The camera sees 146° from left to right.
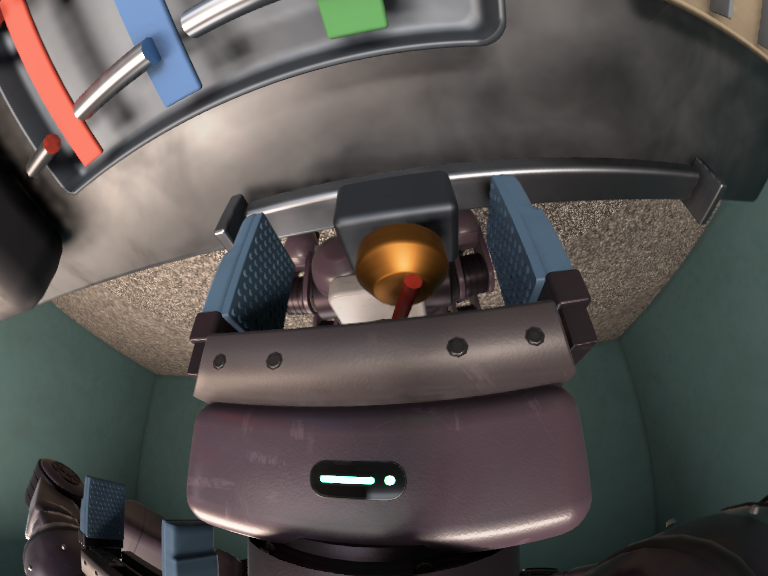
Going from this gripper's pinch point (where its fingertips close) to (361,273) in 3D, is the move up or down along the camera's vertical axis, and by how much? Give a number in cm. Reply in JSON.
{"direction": "down", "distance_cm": 2.3}

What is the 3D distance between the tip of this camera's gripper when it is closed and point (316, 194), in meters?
0.036

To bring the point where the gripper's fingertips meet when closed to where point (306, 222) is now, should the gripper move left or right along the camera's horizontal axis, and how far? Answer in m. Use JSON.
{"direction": "left", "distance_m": 0.038}

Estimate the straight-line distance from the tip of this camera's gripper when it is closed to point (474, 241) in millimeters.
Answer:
567

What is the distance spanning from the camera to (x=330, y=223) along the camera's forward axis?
0.489 ft

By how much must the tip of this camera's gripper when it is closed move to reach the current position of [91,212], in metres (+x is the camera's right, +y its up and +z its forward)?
(-0.214, 0.028, 0.014)

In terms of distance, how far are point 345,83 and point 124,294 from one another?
234.8 cm

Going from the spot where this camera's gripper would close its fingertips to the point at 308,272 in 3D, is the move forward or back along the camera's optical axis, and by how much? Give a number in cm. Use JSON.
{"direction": "forward", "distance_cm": 55.8}

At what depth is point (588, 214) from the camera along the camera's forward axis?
112.7cm

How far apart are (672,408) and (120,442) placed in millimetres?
5404

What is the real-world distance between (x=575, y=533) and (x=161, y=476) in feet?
13.485

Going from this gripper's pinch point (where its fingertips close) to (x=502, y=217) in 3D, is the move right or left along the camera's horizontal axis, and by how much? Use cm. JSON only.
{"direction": "right", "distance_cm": 4.5}

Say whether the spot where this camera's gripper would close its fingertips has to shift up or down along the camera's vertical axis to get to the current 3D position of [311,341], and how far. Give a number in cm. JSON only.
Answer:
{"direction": "down", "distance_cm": 4.1}

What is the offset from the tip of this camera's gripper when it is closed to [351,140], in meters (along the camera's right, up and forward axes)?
(-0.014, 0.041, 0.001)

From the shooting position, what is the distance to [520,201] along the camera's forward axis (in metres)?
0.094

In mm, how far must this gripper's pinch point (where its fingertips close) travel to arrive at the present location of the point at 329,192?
30

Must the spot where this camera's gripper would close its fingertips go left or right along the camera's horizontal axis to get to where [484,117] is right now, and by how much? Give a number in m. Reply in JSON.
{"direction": "right", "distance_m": 0.048}

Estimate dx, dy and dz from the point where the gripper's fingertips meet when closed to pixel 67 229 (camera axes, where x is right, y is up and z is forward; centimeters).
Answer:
(-26.6, 2.2, 2.1)

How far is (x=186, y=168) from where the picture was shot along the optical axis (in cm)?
13.2

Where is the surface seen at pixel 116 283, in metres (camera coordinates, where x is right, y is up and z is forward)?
(-1.810, 0.030, 1.474)
